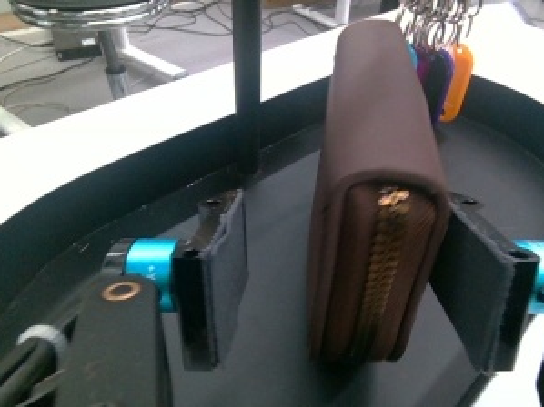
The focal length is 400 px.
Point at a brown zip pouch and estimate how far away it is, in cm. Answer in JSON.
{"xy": [381, 204], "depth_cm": 8.5}
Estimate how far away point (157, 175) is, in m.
0.180
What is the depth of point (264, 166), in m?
0.214
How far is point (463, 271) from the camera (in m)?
0.087
